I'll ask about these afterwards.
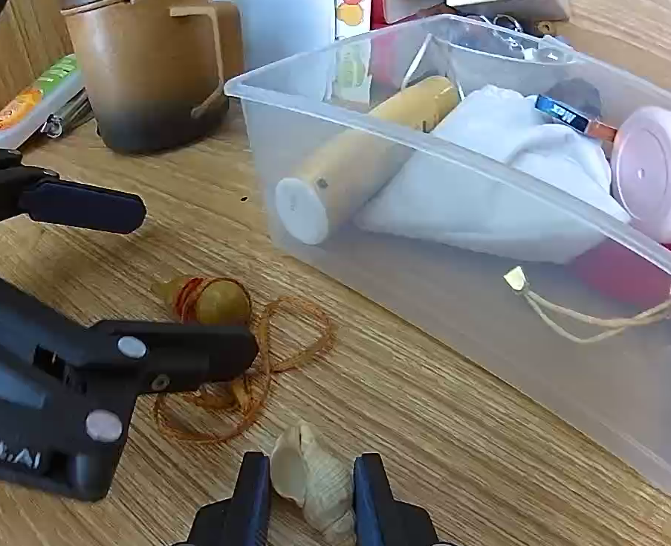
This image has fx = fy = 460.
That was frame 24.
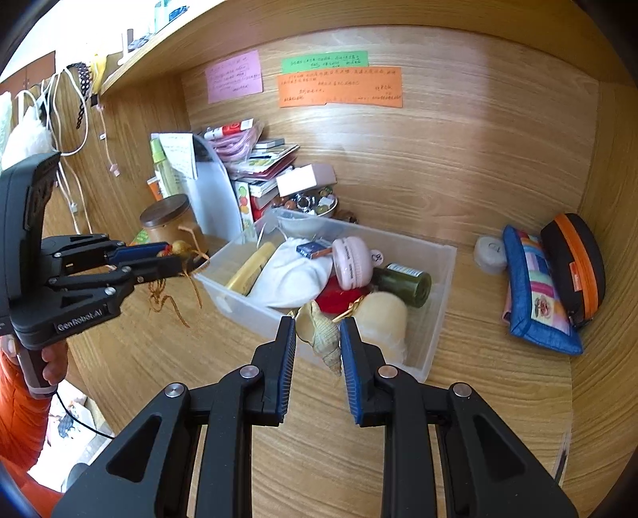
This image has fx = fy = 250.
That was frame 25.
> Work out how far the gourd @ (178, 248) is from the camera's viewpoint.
18.0cm
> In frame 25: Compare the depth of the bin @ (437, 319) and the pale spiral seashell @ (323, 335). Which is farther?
the bin
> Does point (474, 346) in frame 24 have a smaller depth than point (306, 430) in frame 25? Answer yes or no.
yes
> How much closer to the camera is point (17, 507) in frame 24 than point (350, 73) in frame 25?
16.9cm
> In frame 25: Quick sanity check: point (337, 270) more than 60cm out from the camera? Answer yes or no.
no
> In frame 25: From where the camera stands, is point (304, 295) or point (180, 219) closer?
point (304, 295)
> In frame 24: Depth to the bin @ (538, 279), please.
11.0cm
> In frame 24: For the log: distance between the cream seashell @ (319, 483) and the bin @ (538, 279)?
7.7cm
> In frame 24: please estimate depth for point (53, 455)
6.9cm
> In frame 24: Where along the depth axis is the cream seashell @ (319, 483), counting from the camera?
10.8cm
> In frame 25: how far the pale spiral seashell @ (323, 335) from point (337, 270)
16.8cm
